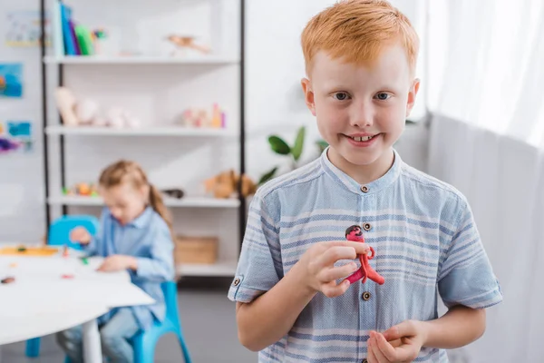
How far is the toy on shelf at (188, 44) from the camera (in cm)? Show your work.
Opposite edges: (167, 38), (209, 49)
Physical size ≈ 26.1 cm
Size in pixels = √((209 - 167)² + (49 - 38)²) = 43 px
Focal length ≈ 670 px
Depth = focal length · physical size / size in pixels = 670 · 26.1 / 43 = 406.7 cm
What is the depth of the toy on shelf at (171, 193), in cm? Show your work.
Opposite edges: (162, 189), (184, 196)
Physical size ≈ 14.0 cm
Size in pixels = √((184 - 162)² + (196 - 189)²) = 23 px
Depth = focal length · physical size / size in pixels = 670 · 14.0 / 23 = 407.8 cm
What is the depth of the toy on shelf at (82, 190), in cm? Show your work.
Opposite edges: (62, 189), (96, 190)
Physical size ≈ 21.1 cm
Size in pixels = √((96 - 62)² + (190 - 189)²) = 34 px
Depth = focal length · physical size / size in pixels = 670 · 21.1 / 34 = 415.8 cm
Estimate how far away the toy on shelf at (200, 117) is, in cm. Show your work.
Opposite edges: (181, 115), (225, 115)
Physical size ≈ 26.6 cm
Size in pixels = 225 - 181 = 44 px
Depth = focal length · physical size / size in pixels = 670 · 26.6 / 44 = 405.0 cm
